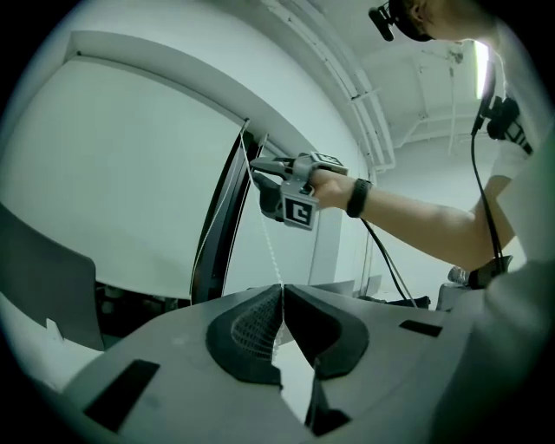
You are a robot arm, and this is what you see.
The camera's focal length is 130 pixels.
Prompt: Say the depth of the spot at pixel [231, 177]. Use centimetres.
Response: 64.9 centimeters

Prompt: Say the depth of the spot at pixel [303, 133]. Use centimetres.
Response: 68.6 centimeters

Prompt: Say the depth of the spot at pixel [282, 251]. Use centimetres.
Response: 81.8 centimeters

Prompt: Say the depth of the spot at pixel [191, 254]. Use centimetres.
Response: 44.4 centimeters

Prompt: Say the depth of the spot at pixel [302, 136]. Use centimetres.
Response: 68.5 centimeters

